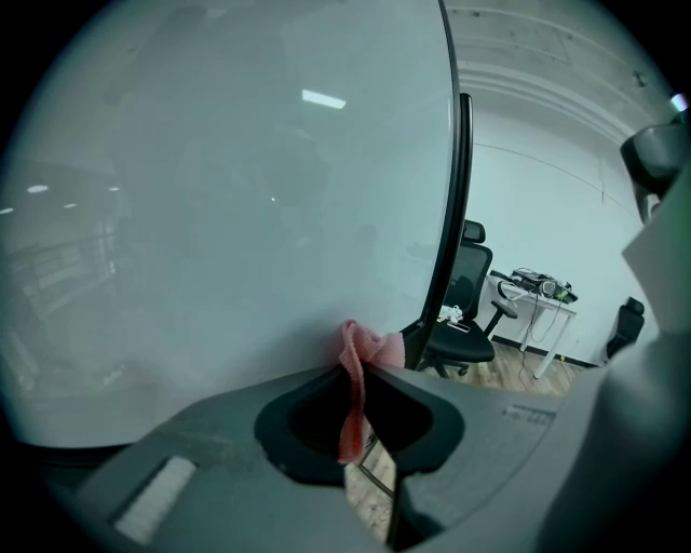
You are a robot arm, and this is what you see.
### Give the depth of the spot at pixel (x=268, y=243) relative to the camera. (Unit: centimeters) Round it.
6 centimeters

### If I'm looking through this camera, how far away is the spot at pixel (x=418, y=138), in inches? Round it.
4 inches

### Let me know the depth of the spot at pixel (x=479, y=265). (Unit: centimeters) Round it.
104 centimeters

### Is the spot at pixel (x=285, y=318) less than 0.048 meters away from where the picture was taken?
no

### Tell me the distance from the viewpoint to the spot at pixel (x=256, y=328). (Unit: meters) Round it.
0.07 meters

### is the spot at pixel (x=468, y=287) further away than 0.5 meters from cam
yes

